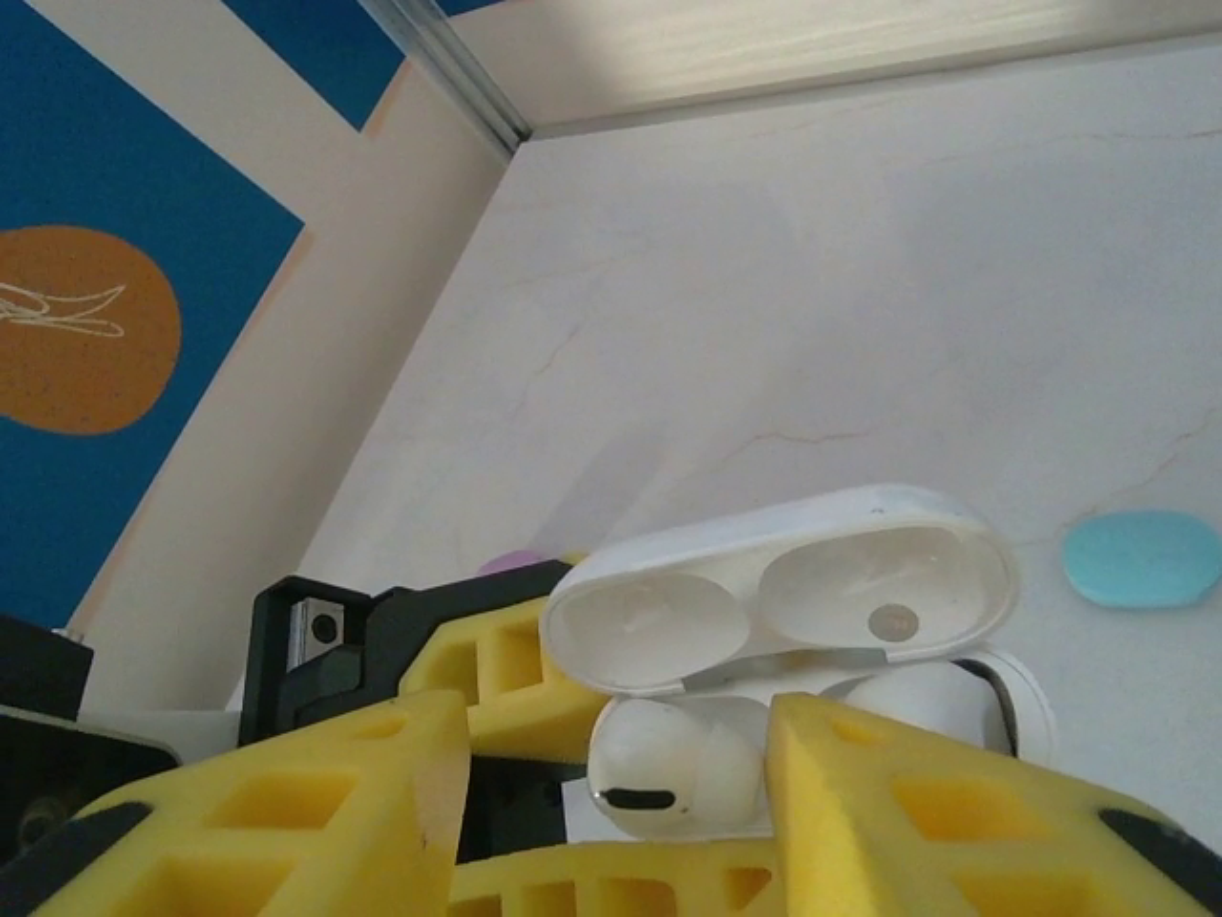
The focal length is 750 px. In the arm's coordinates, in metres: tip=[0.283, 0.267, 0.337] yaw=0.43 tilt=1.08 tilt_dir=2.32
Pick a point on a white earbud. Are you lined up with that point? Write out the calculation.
White earbud: at (673, 772)
Going straight down, the gripper lands at: (636, 734)
Offset right in the picture ≈ 0.005 m
Offset up in the picture ≈ -0.004 m
Picture right, in the arm's axes = (cos(yaw), sin(yaw)) = (cos(0.43), sin(0.43)) = (0.909, 0.417)
Picture up, in the arm's axes = (-sin(yaw), cos(yaw)) = (-0.417, 0.909)
Move = offset right × picture right + offset up × picture up = 0.005 × (0.909, 0.417) + (-0.004) × (-0.417, 0.909) = (0.006, -0.002) m
Target = tip + move = (0.283, 0.267) + (0.006, -0.002) = (0.289, 0.265) m
Length of the move = √(0.006² + (-0.002)²) = 0.006 m
Lined up (within 0.02 m)? 0.006 < 0.02, so yes
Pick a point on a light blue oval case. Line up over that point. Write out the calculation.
Light blue oval case: at (1142, 558)
Going straight down, the gripper lands at: (636, 734)
Offset right in the picture ≈ 0.094 m
Offset up in the picture ≈ 0.112 m
Picture right, in the arm's axes = (cos(yaw), sin(yaw)) = (cos(0.43), sin(0.43)) = (0.909, 0.417)
Picture up, in the arm's axes = (-sin(yaw), cos(yaw)) = (-0.417, 0.909)
Move = offset right × picture right + offset up × picture up = 0.094 × (0.909, 0.417) + 0.112 × (-0.417, 0.909) = (0.039, 0.141) m
Target = tip + move = (0.283, 0.267) + (0.039, 0.141) = (0.322, 0.408) m
Length of the move = √(0.039² + 0.141²) = 0.146 m
Already lined up (within 0.02 m)? 0.146 ≥ 0.02, so no
